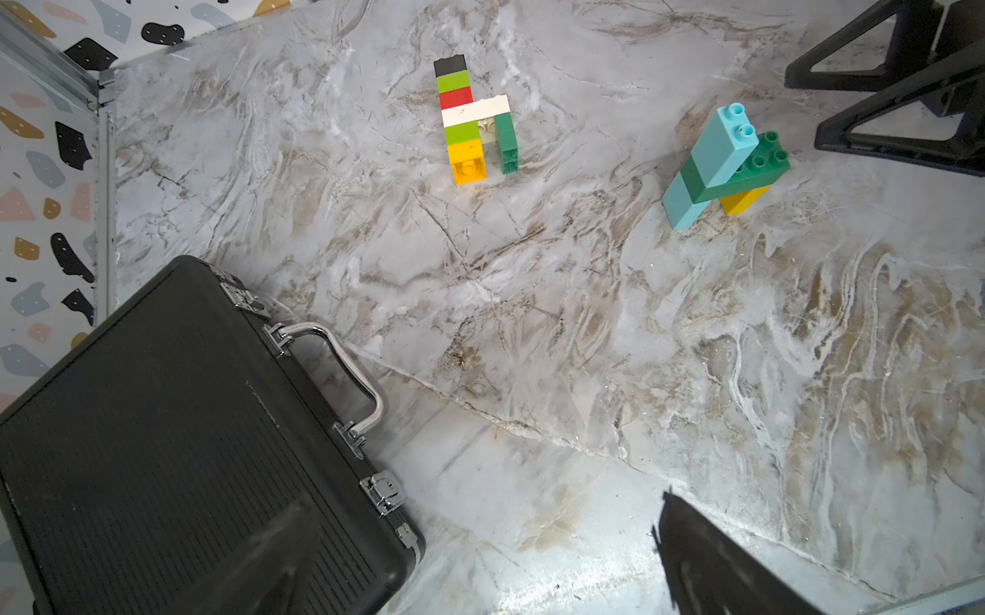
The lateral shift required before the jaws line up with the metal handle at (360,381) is 10.8 cm to the left.
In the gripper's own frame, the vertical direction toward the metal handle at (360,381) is down.
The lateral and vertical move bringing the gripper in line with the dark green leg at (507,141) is 1.9 cm to the right and 8.2 cm up.
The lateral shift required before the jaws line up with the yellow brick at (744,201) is 21.7 cm to the right.
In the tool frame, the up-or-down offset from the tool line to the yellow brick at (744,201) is 4.0 cm up.
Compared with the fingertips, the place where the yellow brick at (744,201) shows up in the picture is higher.
